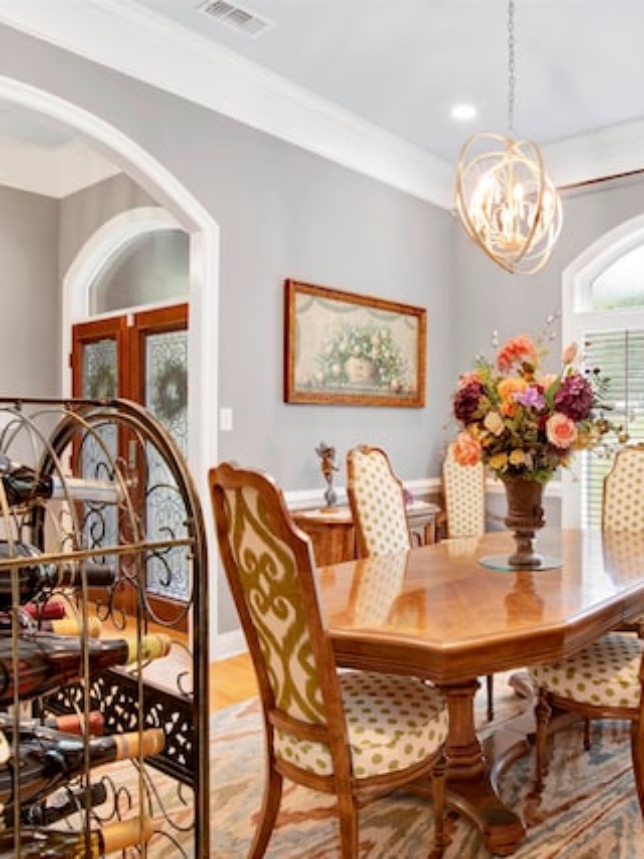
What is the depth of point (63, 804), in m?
0.984
